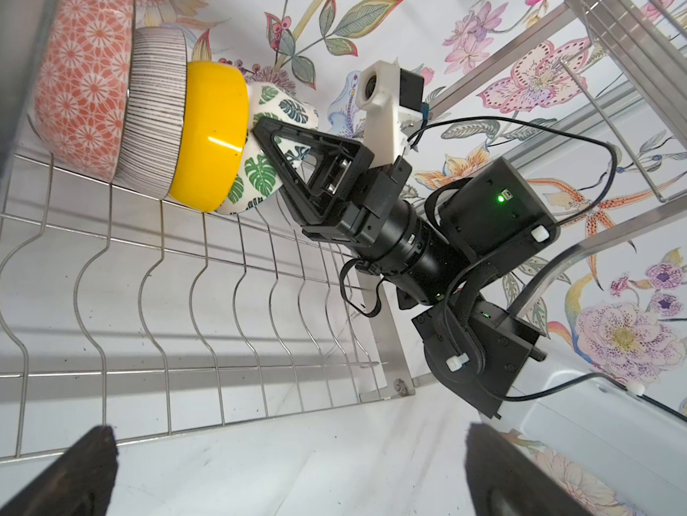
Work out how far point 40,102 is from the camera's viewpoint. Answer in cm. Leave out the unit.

17.2

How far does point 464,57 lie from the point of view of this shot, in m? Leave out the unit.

0.529

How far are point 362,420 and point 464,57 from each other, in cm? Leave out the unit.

47.1

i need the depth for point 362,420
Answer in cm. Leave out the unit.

41.3

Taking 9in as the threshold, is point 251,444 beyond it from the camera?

yep

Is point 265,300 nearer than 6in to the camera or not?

nope

